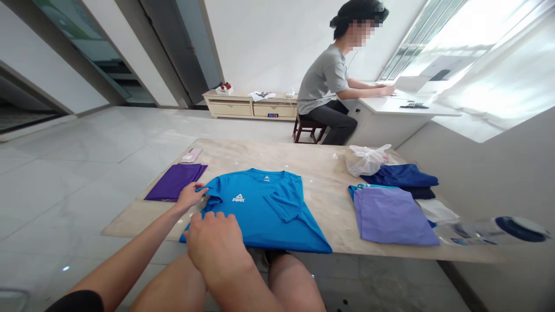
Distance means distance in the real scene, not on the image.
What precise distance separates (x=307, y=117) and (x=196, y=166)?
992mm

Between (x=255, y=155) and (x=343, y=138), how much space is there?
0.71 meters

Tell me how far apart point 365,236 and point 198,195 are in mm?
600

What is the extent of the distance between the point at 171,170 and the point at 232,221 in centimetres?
59.9

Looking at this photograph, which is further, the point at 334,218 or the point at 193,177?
the point at 193,177

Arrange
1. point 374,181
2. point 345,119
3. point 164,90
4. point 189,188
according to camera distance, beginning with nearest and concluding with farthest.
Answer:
point 189,188 < point 374,181 < point 345,119 < point 164,90

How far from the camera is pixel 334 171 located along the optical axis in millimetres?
701

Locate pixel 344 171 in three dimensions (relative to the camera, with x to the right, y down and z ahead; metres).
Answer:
(0.362, 0.102, 0.703)

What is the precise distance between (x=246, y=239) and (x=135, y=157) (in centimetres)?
182.1

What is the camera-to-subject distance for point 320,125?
48.21 inches

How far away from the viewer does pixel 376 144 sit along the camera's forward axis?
1042 mm

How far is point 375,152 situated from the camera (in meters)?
0.63

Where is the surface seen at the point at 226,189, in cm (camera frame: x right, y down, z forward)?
(-21.4, 19.2, 60.0)

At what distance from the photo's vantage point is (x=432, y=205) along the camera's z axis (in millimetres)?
553

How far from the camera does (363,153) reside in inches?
24.92

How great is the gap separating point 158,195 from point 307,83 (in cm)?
126.8

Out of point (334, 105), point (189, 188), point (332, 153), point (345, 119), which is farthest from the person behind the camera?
point (334, 105)

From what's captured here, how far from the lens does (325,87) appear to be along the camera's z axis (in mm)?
1021

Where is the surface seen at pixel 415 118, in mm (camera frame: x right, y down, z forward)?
(892, -321, 856)

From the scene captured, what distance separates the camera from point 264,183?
2.055 ft

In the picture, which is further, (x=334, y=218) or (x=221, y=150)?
(x=221, y=150)

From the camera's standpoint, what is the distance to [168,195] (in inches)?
22.26

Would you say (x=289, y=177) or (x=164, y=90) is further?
(x=164, y=90)
